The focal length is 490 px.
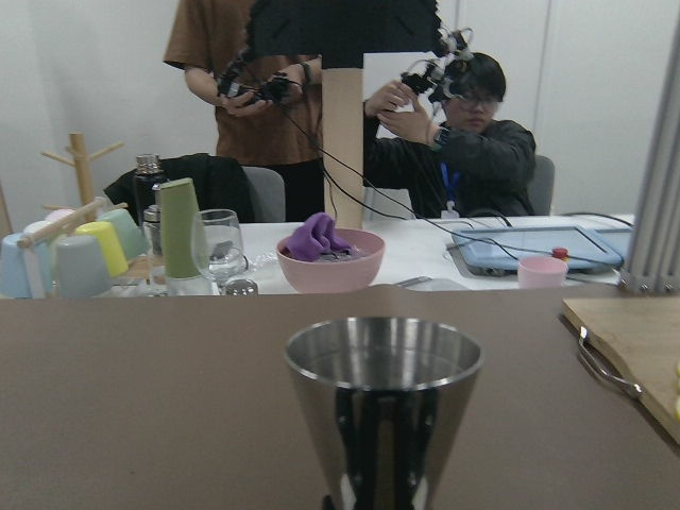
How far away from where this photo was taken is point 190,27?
1.53 meters

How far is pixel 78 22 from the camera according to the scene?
224.2cm

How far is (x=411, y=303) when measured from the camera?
0.63 m

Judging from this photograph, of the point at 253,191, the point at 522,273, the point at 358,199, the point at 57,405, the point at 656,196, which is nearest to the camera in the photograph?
the point at 57,405

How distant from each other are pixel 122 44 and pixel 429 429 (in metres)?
2.56

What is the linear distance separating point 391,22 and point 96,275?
0.81 m

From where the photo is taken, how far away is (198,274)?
30.71 inches

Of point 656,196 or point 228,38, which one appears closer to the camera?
point 656,196

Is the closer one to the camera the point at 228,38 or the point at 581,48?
the point at 228,38

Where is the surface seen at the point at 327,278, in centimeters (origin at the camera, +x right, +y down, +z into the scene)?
(-2.1, 3.4, 79.7)

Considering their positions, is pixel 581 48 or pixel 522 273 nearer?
pixel 522 273

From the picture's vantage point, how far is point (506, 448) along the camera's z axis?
39.1cm

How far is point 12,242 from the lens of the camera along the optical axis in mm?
722

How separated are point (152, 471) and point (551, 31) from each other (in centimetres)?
252.1

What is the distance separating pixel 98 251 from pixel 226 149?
0.95 metres

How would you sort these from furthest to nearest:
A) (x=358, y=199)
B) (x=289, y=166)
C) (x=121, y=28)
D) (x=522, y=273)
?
1. (x=121, y=28)
2. (x=289, y=166)
3. (x=358, y=199)
4. (x=522, y=273)

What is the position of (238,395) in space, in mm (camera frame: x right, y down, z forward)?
(-96, 130, 465)

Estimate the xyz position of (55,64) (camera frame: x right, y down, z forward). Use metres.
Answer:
(-1.328, -0.903, 2.295)

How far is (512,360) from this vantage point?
0.51 meters

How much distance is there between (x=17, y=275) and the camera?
28.81 inches

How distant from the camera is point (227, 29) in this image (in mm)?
1520

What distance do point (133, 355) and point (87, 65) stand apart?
225.0 cm

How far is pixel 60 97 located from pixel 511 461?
103.18 inches
